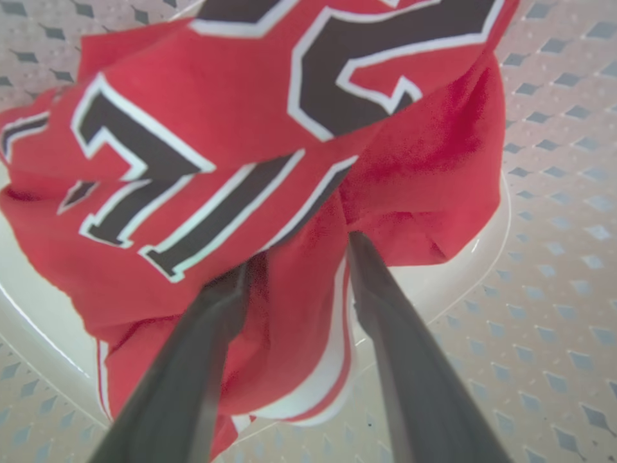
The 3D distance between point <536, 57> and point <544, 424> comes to six inches.
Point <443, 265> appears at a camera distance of seven inches.
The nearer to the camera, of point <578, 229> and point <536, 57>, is point <536, 57>.
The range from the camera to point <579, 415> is five inches.
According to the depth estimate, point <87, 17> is four inches from the camera.
